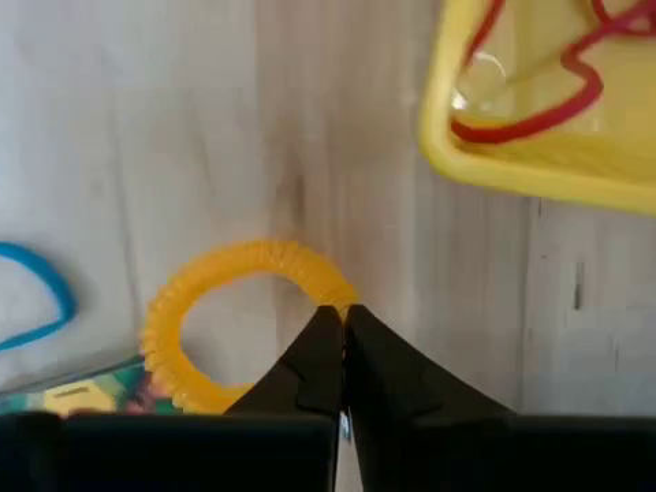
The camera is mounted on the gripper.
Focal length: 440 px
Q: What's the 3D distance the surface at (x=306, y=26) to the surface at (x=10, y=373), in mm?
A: 149 millimetres
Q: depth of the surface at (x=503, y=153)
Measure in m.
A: 0.127 metres
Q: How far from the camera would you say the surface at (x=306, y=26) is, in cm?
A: 12.4 centimetres
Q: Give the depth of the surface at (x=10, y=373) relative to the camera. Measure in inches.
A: 5.7 inches
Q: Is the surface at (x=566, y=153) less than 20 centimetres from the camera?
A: Yes
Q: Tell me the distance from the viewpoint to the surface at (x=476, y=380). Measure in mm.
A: 147 millimetres
